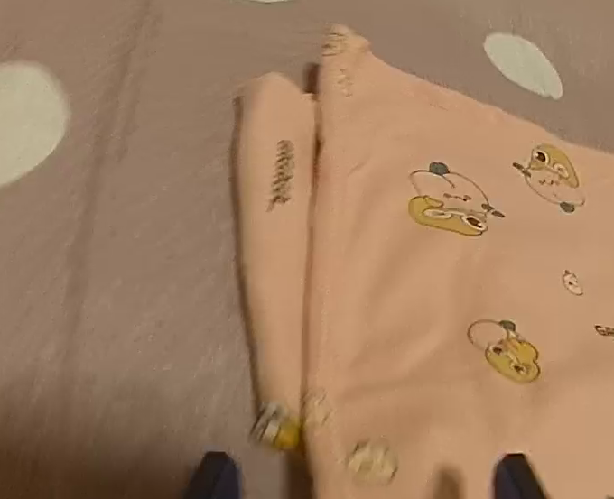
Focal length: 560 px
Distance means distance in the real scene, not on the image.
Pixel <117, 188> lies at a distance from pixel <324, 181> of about 2.9 inches.
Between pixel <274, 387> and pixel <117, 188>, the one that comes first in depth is pixel <274, 387>.
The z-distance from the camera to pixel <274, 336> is 6.3 inches.
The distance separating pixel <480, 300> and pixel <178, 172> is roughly 4.6 inches.
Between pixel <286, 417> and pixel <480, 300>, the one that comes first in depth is pixel <286, 417>.
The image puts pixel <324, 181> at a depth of 8.0 inches.
